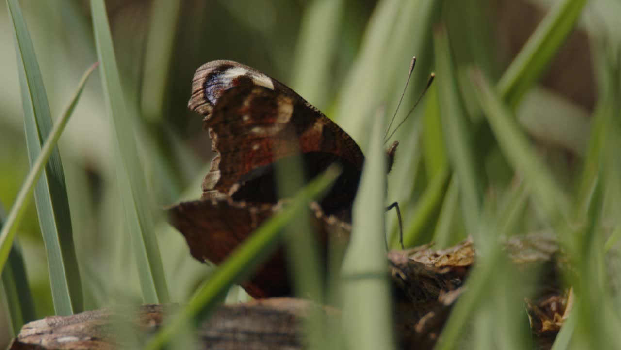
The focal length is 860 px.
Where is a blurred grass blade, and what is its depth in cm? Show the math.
Pixel: (458, 134)
Edge pixels: (437, 29), (476, 235)
Size in the image = √((476 − 437)² + (235 − 29)²) = 210 px
Real size ≈ 3.0 cm
Distance from the camera = focal length × real size / size in the image = 860 × 3.0 / 210 = 12.3 cm
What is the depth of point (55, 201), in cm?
11.8
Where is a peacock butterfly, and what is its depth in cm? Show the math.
Pixel: (253, 161)
Edge pixels: (254, 296), (266, 75)
Size in the image = √((266 − 254)² + (296 − 75)²) = 221 px
Real size ≈ 3.8 cm
Distance from the camera = focal length × real size / size in the image = 860 × 3.8 / 221 = 14.8 cm
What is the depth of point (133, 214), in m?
0.114
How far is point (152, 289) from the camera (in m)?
0.117
